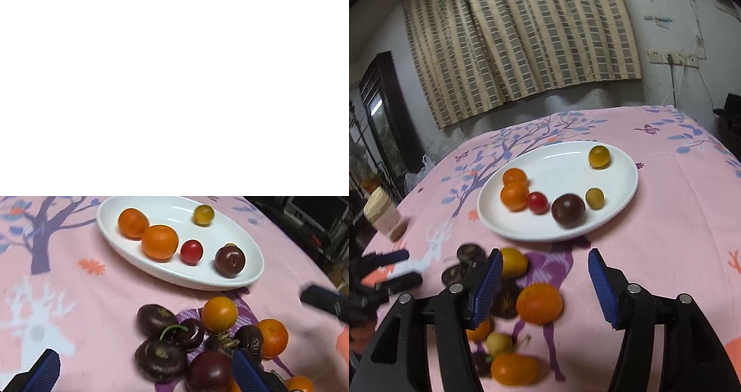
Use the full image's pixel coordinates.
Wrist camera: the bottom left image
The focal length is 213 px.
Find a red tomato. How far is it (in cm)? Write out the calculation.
Position in the image: (190, 252)
Endpoints: (186, 264), (195, 240)
Span in the image = √((195 - 186)² + (264 - 240)²) = 26 px
Actual span ≈ 3.2 cm
Depth = focal length · actual span / span in the image = 213 · 3.2 / 26 = 26.2 cm
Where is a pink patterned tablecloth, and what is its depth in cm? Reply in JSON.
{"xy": [10, 273], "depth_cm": 20.2}
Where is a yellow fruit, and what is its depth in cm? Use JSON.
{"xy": [204, 215], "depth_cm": 34.9}
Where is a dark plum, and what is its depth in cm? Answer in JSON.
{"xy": [229, 261], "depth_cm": 24.9}
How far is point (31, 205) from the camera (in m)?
0.311
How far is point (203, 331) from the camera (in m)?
0.180
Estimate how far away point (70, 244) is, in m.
0.255
